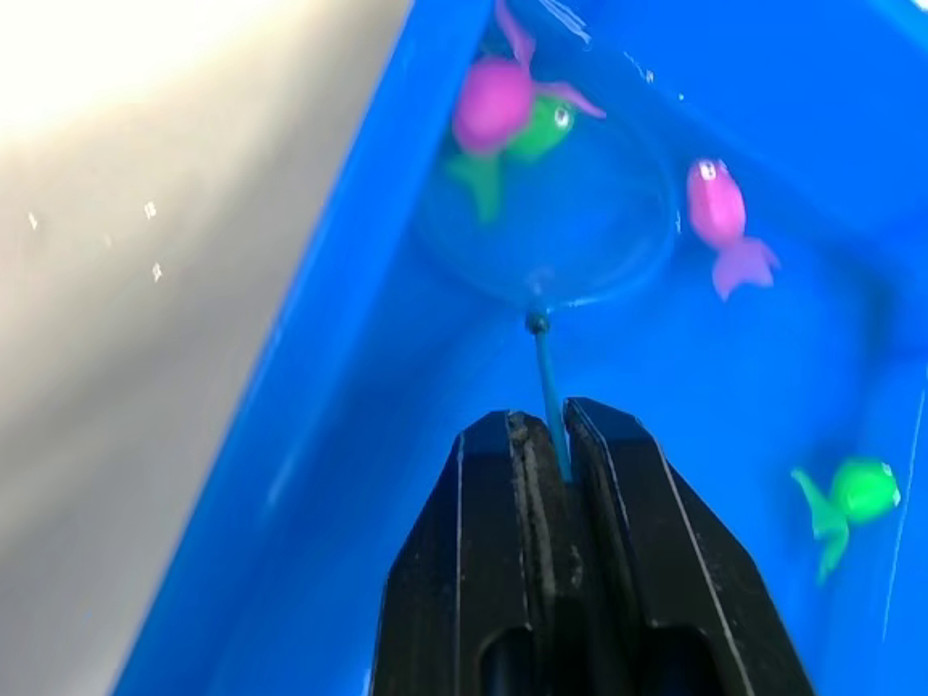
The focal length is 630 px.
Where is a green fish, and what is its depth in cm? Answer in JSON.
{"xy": [866, 491], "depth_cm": 19.4}
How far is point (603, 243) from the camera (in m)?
0.17
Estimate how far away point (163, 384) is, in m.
0.14
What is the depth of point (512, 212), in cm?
15.9
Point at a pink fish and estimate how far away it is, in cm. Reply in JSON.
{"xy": [745, 261], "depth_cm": 19.5}
